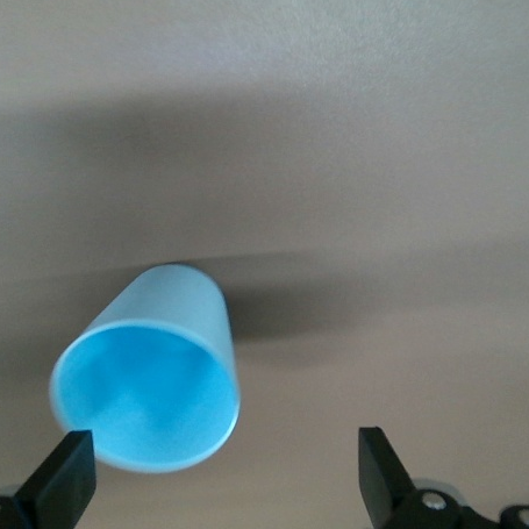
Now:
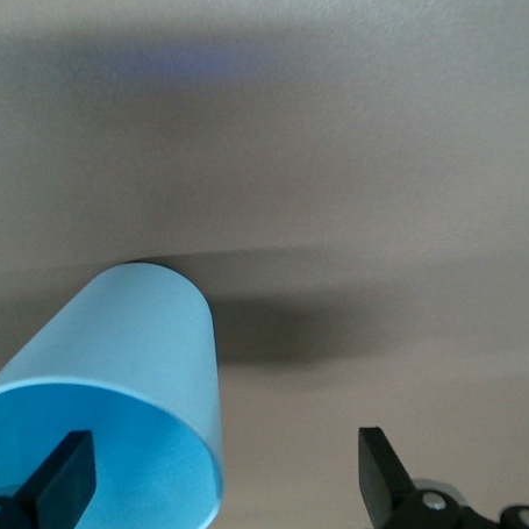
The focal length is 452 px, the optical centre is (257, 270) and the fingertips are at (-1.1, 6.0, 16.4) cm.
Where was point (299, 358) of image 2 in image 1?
[297, 337]
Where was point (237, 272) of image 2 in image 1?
[247, 271]
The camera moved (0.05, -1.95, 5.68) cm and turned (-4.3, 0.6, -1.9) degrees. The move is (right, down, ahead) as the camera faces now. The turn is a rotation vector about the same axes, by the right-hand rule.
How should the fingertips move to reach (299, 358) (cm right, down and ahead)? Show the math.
Same point in image 1: (297, 337)
Lens distortion: small
Corrected for the turn = (297, 337) rotated by (4.3, -0.6, 1.9) degrees = (290, 304)
Disparity in y = 304 − 358 = -54 px
Pixels from centre = 304 − 270 = 34 px
Depth = (focal length × move down − pixels from centre × move ahead) ÷ disparity = (452 × (-1.95) − 34 × 5.68) ÷ (-54) = (-881.4 − 193.12) ÷ (-54) = -1074.52 ÷ (-54) = 19.9 cm
Right of the camera = (x − centre x) × depth ÷ focal length = (299 − 257) × 19.9 ÷ 452 = 1.8 cm
Down from the camera = (y − centre y) × depth ÷ focal length = (358 − 270) × 19.9 ÷ 452 = 3.9 cm
Offset = (right, down, depth) − fingertips = (1.8, 3.9, 19.9) − (-1.1, 6.0, 16.4) = (2.9, -2.1, 3.5) cm
Between the fingers? no
